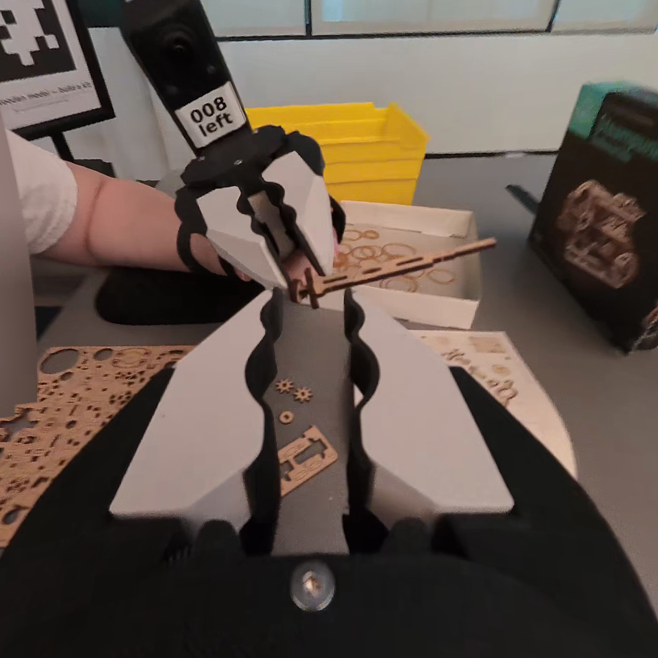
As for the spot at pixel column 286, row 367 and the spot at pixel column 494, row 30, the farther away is the spot at pixel column 494, row 30.
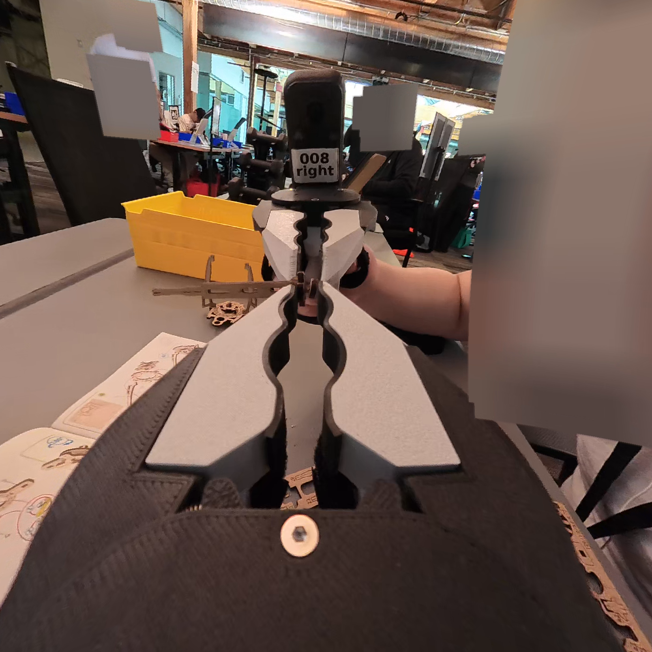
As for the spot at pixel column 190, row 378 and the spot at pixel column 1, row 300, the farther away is the spot at pixel column 1, row 300.
